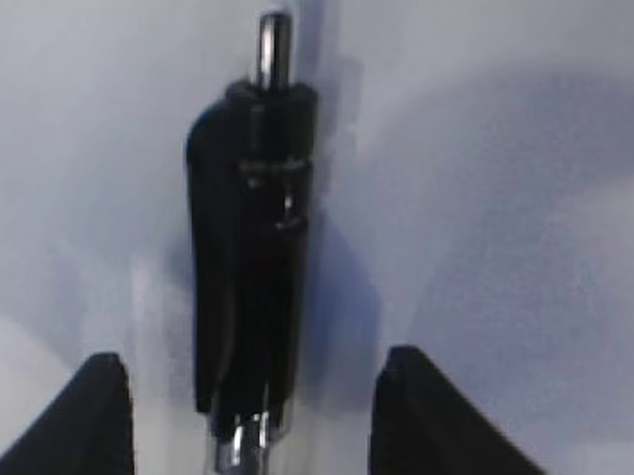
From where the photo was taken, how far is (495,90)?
110 millimetres

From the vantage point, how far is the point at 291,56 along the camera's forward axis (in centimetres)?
10.6

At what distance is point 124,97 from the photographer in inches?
4.37

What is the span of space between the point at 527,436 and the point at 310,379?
32mm

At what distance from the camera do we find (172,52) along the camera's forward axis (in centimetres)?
10.8

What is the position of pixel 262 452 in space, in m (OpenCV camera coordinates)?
(-0.008, 0.030, 0.123)

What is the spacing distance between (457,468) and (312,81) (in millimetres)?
49

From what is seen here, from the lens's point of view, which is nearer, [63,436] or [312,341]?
[63,436]

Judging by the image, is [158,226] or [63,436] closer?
[63,436]

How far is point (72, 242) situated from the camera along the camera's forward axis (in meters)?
0.120

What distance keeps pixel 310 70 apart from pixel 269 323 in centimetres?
3.3

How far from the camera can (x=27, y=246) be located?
12.0 cm

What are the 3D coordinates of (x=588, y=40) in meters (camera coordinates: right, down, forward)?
(0.032, -0.024, 0.107)

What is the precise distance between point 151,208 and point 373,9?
0.039 metres

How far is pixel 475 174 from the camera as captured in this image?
114 mm

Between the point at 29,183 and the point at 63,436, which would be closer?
the point at 63,436

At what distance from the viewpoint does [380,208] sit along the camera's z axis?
0.383ft
